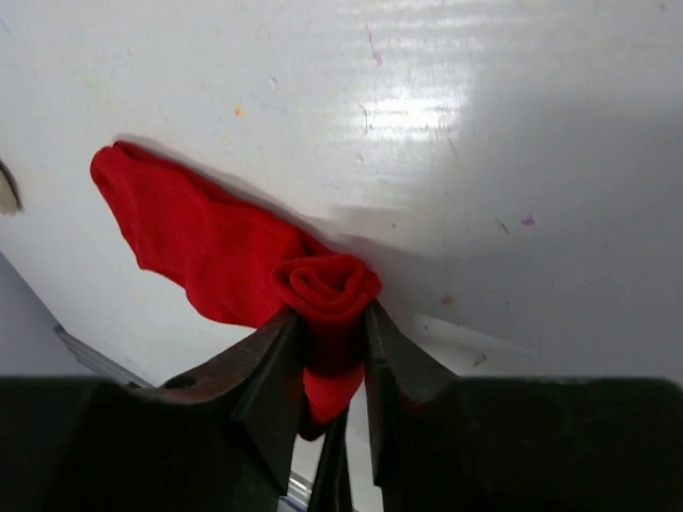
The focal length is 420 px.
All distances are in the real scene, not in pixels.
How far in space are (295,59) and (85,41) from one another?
10.6cm

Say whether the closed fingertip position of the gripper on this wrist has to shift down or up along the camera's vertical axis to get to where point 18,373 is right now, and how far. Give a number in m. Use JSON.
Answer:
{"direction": "down", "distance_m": 0.157}

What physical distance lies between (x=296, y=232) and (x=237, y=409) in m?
0.095

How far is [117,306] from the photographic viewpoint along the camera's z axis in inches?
14.45

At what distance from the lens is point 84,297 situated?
0.415 metres

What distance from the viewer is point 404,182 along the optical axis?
11.9cm

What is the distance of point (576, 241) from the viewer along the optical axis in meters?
0.101

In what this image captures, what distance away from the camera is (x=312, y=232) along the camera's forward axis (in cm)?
15.5

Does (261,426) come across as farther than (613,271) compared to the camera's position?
No

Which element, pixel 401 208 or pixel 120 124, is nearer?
pixel 401 208

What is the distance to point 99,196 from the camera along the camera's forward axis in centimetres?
24.6

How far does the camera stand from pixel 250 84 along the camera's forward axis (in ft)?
0.425

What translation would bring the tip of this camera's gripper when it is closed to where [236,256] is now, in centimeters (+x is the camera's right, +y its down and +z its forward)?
(-4.2, -1.7, 2.4)

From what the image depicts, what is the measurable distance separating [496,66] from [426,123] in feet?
0.071

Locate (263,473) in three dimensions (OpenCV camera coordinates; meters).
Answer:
(-0.017, 0.043, 0.081)

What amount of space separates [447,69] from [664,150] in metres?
0.046

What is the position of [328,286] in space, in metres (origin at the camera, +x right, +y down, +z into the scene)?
(-0.007, 0.011, 0.138)

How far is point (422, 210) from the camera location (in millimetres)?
121

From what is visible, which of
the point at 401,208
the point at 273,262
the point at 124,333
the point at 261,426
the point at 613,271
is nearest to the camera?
the point at 261,426

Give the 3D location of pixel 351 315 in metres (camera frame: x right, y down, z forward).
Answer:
(0.001, 0.019, 0.129)

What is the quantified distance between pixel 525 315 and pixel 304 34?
9.9 centimetres

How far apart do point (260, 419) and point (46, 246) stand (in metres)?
0.406

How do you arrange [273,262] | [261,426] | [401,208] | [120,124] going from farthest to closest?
[120,124] > [273,262] > [401,208] > [261,426]

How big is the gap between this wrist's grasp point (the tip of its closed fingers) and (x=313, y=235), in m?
0.027

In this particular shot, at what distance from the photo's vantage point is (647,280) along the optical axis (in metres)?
0.097

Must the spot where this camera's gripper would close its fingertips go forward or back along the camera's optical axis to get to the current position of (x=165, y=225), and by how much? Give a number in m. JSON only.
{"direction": "forward", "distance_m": 0.045}

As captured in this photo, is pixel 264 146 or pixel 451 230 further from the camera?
pixel 264 146
